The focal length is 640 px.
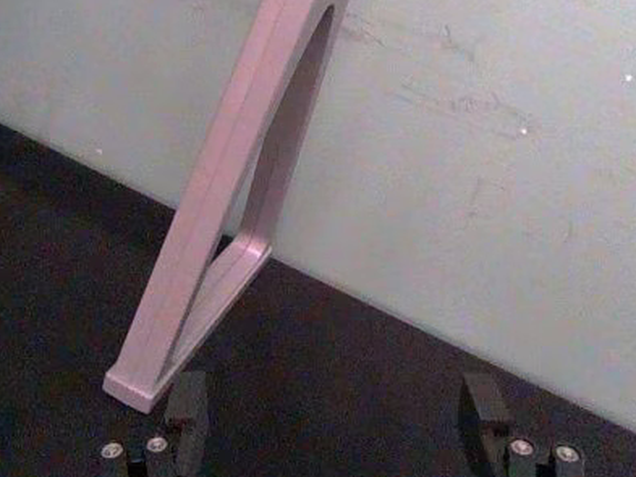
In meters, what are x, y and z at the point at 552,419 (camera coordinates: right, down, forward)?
(0.147, 0.114, 0.412)

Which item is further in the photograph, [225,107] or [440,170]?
[440,170]

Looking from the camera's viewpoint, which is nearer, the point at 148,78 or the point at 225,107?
the point at 225,107

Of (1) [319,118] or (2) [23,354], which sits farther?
(1) [319,118]

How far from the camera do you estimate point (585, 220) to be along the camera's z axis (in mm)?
390

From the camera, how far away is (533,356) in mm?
434

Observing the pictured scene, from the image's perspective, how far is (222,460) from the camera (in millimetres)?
305

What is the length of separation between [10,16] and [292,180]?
0.232 m

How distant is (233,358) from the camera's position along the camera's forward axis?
35.8 centimetres

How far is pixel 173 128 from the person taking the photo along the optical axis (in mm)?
438

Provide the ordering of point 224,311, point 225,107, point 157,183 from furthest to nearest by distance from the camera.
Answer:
point 157,183
point 224,311
point 225,107

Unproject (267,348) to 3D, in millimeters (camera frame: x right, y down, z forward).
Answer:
(-29, 63, 374)

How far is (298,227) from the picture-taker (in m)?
0.440

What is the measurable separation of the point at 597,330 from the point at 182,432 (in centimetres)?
34.2

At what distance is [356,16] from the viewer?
375 mm

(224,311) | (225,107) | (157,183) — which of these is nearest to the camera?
(225,107)

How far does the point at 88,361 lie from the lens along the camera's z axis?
318 mm

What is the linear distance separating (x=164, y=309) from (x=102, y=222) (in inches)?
5.82

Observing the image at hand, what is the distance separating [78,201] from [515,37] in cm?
29.5

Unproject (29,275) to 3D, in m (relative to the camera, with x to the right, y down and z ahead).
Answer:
(-0.160, 0.020, 0.351)

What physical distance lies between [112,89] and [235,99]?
20.9 centimetres

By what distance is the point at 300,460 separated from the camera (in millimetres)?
321

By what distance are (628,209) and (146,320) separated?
283mm
